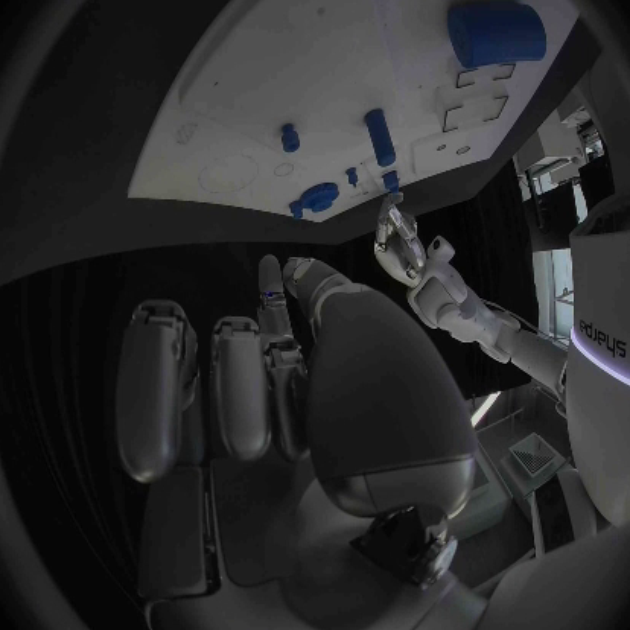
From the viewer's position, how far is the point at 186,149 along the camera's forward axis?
0.121m

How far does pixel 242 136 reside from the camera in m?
0.136

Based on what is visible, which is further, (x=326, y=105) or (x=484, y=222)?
(x=484, y=222)

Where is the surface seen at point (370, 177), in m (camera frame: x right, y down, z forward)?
(0.086, -0.170, 0.283)

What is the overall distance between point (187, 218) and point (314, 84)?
207 mm

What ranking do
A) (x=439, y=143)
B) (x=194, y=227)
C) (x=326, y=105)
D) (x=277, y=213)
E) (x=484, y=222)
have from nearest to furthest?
1. (x=326, y=105)
2. (x=439, y=143)
3. (x=194, y=227)
4. (x=277, y=213)
5. (x=484, y=222)

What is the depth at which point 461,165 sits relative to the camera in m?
0.279

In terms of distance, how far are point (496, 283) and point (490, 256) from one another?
6.31 inches

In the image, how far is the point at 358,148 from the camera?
199 mm

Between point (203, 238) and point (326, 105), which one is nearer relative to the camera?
point (326, 105)

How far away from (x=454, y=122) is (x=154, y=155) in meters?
0.265

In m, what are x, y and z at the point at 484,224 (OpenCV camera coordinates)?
(1.149, -0.489, 1.056)

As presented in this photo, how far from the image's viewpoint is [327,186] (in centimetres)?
27.0

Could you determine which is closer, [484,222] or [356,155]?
[356,155]

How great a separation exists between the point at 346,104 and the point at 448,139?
169 millimetres

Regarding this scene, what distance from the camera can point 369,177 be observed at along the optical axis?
288mm

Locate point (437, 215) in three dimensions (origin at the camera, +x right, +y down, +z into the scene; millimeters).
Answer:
(800, -520, 1139)

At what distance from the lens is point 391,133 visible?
182 millimetres

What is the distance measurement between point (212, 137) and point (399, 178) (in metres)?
0.302

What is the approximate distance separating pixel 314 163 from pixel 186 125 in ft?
0.479

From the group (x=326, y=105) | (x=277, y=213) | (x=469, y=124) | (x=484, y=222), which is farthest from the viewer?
(x=484, y=222)

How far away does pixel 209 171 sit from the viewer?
0.523 ft

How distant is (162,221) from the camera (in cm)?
19.8
